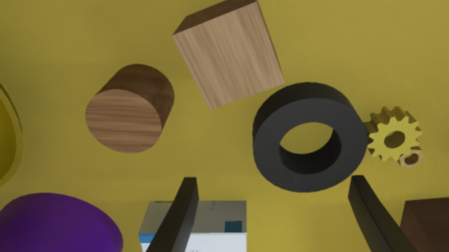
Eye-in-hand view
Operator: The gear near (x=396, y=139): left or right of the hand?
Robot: right
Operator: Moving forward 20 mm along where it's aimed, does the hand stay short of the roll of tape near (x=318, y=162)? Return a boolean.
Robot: false
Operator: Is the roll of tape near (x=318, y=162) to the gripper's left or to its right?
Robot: right
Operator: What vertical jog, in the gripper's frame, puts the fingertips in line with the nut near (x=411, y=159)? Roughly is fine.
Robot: up by 6 mm
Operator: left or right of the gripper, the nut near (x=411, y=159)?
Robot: right
